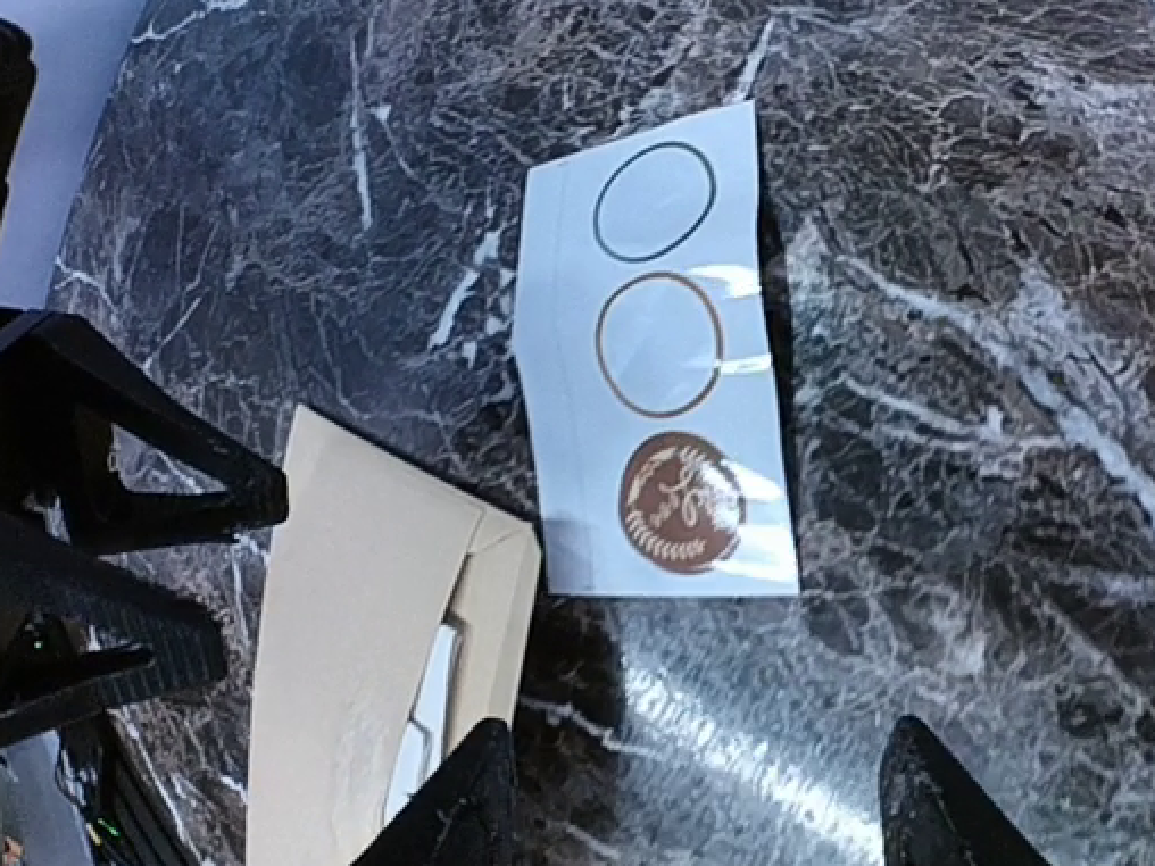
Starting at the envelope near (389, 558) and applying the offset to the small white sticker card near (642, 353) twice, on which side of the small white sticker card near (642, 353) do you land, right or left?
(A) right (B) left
(A) right
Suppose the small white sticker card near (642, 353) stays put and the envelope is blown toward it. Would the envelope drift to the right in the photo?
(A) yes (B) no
(A) yes
